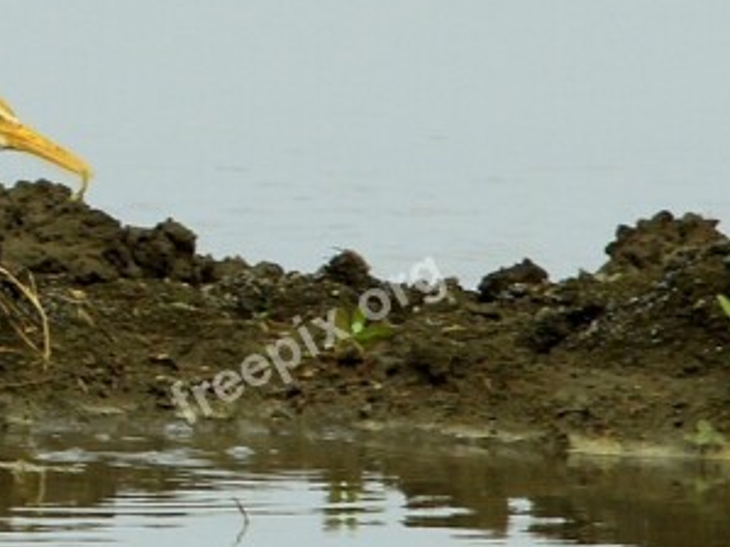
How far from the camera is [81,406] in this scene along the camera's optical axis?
51.5 ft

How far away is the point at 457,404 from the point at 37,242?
2.60 metres

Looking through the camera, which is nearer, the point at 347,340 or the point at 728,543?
the point at 728,543

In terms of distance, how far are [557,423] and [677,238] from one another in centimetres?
244

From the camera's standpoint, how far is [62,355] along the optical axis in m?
16.0

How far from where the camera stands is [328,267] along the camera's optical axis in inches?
680

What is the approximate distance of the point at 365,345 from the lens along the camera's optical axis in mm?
16047

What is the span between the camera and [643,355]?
15676mm

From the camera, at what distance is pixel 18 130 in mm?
16197

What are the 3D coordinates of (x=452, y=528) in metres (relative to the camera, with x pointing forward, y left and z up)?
(13.32, -0.33, -0.95)

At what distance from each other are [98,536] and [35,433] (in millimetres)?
2568

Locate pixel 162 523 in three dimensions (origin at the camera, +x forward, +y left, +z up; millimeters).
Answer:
(13272, 750, -926)

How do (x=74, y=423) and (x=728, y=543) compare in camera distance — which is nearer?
(x=728, y=543)

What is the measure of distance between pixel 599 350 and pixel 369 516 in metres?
2.52

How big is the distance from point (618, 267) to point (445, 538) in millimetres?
4322

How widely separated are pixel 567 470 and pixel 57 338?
2.62 m

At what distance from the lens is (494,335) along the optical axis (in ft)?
53.2

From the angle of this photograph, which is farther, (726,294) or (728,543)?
(726,294)

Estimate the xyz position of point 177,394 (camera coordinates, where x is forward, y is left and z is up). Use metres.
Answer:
(15.80, 0.83, -0.53)

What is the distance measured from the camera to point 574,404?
15.4 meters

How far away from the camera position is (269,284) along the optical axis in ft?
55.9
